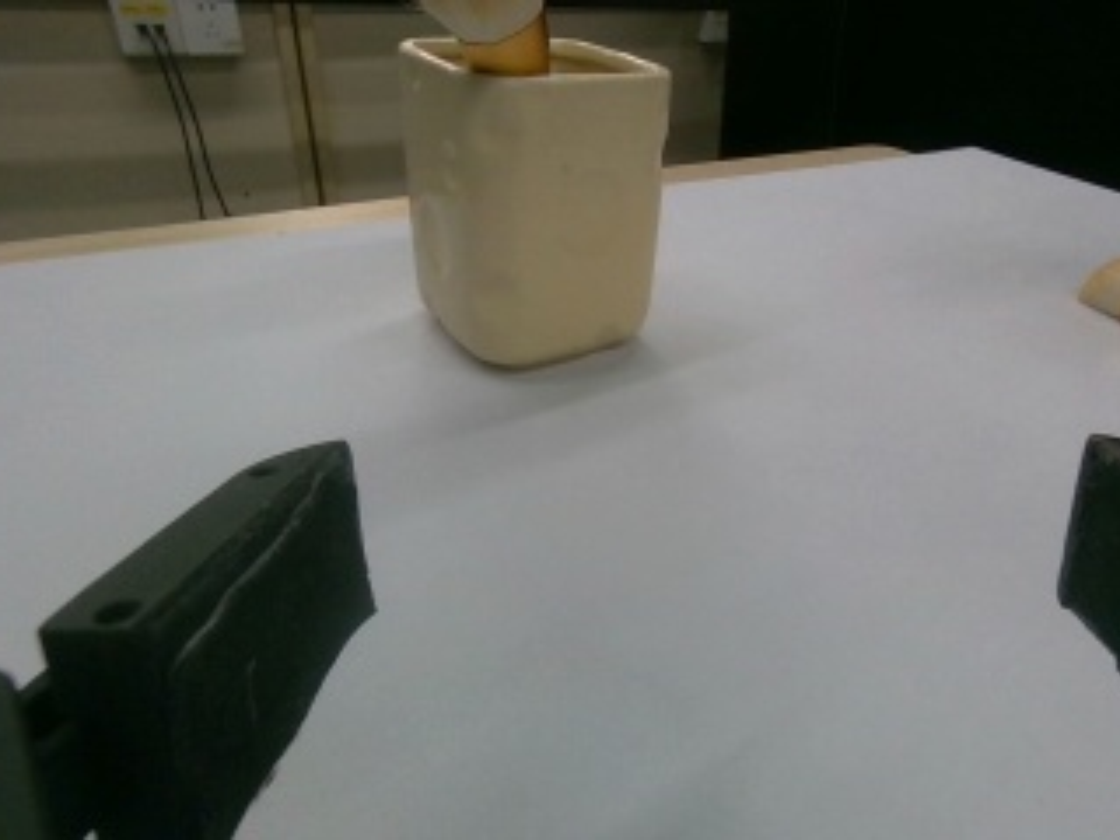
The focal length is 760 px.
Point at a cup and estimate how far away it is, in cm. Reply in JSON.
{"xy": [530, 148], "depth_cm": 24.8}
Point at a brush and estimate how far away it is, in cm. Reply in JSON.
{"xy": [1118, 288], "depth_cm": 38.5}
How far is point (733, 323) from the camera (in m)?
0.353
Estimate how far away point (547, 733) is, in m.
0.171
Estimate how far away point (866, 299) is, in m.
0.388
